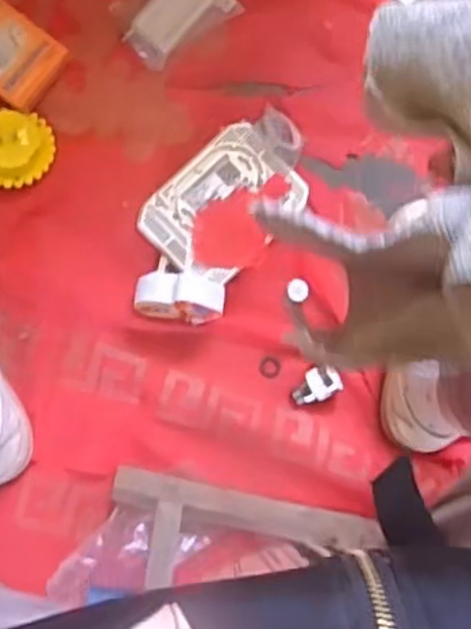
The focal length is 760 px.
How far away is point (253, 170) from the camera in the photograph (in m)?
0.708

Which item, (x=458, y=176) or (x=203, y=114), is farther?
(x=203, y=114)

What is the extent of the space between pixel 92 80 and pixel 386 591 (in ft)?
1.922

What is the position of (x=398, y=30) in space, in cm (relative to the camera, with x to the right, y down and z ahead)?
(6.5, -11.4, 29.2)

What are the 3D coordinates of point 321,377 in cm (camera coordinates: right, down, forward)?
(8.3, 5.8, 74.1)

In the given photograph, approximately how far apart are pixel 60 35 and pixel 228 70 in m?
0.163

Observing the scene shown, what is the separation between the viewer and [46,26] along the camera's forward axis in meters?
0.700

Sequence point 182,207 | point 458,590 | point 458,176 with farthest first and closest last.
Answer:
point 182,207
point 458,176
point 458,590

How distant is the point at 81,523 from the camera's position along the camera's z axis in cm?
77.1

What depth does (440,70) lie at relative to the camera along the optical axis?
27.4 centimetres

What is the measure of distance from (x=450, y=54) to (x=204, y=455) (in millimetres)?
548

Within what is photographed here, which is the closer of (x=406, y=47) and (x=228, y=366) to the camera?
(x=406, y=47)

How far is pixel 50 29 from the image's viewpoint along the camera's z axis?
70.0 cm

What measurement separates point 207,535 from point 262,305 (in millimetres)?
232

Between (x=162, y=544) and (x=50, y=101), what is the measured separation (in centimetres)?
41.9

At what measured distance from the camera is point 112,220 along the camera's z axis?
0.723 m

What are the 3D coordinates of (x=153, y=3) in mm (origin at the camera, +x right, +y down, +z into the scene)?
(-78, -294, 694)

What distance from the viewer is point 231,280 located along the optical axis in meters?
0.730

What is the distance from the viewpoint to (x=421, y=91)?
284 millimetres

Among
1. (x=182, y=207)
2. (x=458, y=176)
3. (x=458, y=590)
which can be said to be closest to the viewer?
(x=458, y=590)

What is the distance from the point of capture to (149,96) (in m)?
0.718

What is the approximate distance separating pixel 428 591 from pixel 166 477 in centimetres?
51.0

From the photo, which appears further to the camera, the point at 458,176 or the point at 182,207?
the point at 182,207
